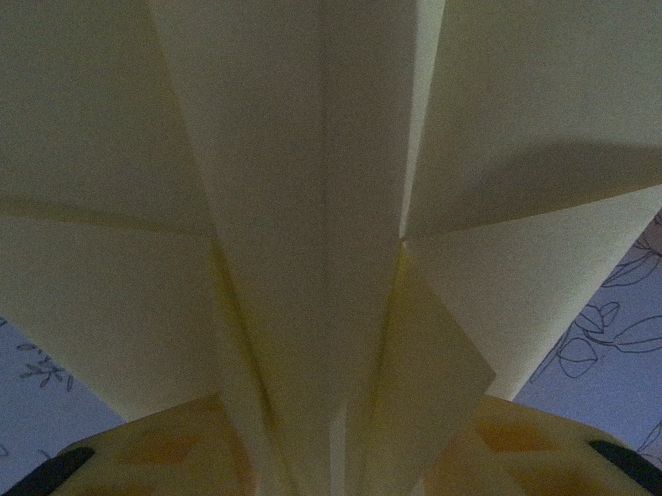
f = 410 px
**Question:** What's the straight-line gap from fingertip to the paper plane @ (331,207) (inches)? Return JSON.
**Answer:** {"result_in": 2.0}

